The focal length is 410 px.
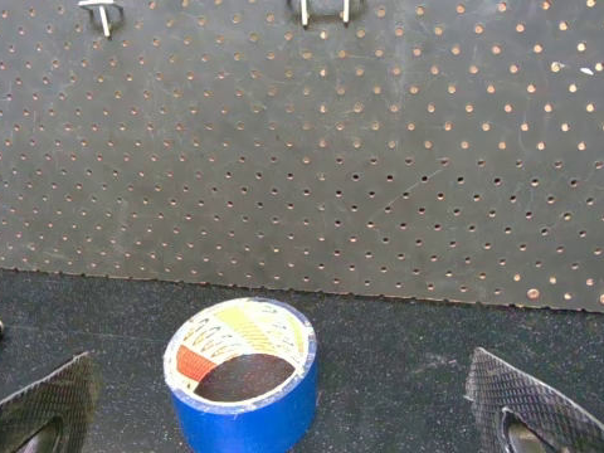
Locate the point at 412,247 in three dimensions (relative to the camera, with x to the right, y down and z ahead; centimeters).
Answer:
(8.8, 1.7, 33.5)

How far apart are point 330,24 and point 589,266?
0.261 metres

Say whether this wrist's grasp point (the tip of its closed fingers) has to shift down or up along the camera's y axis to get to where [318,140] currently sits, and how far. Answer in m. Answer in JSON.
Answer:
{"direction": "up", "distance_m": 0.097}

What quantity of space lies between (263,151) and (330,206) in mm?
69

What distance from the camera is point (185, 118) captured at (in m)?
0.325

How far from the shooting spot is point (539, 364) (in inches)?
11.52

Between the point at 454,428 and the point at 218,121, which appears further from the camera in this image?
the point at 218,121

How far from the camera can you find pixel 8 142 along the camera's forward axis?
35.7 cm

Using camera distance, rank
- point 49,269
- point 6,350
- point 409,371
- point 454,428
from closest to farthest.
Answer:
point 454,428
point 409,371
point 6,350
point 49,269

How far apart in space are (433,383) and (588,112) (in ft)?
0.681

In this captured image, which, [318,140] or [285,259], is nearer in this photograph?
[318,140]

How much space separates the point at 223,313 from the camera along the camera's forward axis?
27.4cm

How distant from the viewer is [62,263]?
1.302 feet

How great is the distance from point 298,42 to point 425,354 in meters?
0.241

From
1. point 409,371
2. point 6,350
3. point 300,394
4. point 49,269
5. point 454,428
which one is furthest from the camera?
point 49,269

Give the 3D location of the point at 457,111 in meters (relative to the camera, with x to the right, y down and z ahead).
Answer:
(0.108, -0.080, 0.293)

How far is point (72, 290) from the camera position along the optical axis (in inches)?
14.75

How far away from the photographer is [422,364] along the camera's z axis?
11.56 inches

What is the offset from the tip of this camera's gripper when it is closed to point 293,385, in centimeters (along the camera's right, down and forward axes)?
(0.0, 5.4, 12.2)

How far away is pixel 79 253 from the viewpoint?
0.389 meters

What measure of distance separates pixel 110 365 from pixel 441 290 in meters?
0.266

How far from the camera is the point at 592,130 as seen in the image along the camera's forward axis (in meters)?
0.285

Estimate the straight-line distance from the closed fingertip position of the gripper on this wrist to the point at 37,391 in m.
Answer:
0.051

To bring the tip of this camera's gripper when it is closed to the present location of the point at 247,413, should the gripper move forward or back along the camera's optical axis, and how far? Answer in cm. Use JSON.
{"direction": "forward", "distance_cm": 10.9}

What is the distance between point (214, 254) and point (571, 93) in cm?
29.3

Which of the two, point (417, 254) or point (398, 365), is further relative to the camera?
point (417, 254)

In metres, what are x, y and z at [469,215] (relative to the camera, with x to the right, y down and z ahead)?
(0.127, -0.008, 0.319)
